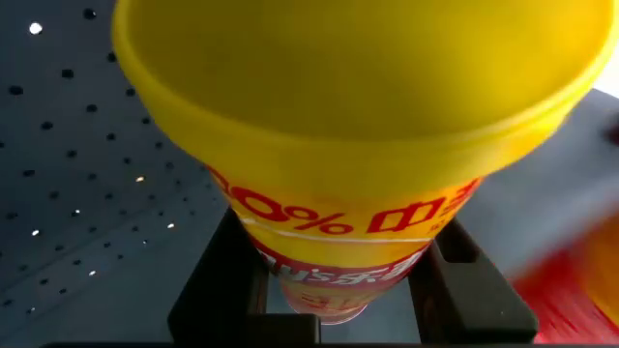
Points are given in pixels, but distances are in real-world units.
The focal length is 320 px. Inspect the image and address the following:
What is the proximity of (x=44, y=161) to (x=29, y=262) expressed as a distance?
0.091 meters

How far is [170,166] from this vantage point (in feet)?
0.913

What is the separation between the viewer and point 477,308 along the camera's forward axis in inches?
2.69

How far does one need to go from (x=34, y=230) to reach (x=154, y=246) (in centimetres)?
9.6

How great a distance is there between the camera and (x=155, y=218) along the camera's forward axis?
29.6 cm

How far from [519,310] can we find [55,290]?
339mm

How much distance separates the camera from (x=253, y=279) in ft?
0.252

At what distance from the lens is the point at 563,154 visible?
0.383 metres

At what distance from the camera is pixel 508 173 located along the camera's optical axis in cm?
36.3

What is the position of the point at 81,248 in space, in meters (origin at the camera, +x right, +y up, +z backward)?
(-0.197, -0.056, -0.264)

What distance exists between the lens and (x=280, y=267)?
7.5 cm

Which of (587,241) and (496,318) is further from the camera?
(587,241)

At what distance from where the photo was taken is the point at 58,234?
0.245 meters

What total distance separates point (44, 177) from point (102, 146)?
0.135 feet

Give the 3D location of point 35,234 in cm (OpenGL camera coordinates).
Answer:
(-20.9, -3.9, -23.4)

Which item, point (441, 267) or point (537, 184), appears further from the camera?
point (537, 184)

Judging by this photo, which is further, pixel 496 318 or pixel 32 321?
pixel 32 321

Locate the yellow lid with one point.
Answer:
(359, 78)
